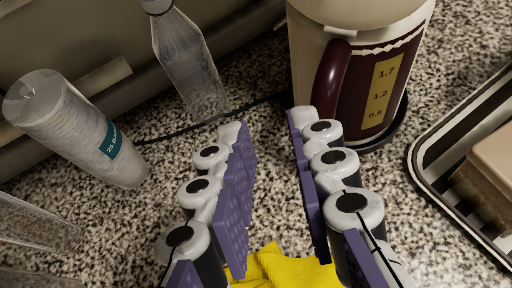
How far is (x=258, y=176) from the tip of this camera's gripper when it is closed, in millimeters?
375

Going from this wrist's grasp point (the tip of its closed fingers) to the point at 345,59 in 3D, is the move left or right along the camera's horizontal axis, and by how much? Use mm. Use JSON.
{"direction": "right", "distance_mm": 73}

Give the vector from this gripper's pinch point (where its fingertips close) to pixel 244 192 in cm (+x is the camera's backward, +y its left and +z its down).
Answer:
(1.8, 1.0, 1.2)

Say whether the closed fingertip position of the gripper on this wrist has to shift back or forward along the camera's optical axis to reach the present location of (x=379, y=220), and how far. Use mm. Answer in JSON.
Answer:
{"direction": "back", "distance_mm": 63}

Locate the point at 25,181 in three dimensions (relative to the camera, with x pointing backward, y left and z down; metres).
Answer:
(-0.578, 0.364, 0.059)

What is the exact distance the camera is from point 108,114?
58.3 cm

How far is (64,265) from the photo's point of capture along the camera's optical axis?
50.9cm

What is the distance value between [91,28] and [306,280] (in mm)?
420

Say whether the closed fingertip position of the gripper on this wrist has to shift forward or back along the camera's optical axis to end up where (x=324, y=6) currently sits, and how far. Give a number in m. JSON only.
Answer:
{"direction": "forward", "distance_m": 0.146}

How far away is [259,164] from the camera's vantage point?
530mm

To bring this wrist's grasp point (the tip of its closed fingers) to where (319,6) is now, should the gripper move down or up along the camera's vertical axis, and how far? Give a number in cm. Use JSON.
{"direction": "up", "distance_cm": 11.7}

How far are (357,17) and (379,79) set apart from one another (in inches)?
3.75

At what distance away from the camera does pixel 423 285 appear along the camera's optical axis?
0.433 m

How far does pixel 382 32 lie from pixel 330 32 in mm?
45

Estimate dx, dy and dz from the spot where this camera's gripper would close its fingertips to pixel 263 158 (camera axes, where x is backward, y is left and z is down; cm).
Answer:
(-38.4, -0.5, 1.6)

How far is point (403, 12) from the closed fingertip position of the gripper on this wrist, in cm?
19.5

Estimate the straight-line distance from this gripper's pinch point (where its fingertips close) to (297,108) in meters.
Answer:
0.023

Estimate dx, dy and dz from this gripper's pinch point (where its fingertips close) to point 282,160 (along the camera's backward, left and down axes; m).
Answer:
(-0.378, -0.032, 0.019)

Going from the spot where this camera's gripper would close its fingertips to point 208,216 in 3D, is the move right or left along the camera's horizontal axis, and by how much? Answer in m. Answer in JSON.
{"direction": "left", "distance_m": 0.020}

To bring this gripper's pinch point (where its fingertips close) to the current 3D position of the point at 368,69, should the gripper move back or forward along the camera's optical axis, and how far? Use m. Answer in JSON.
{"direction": "forward", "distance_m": 0.204}
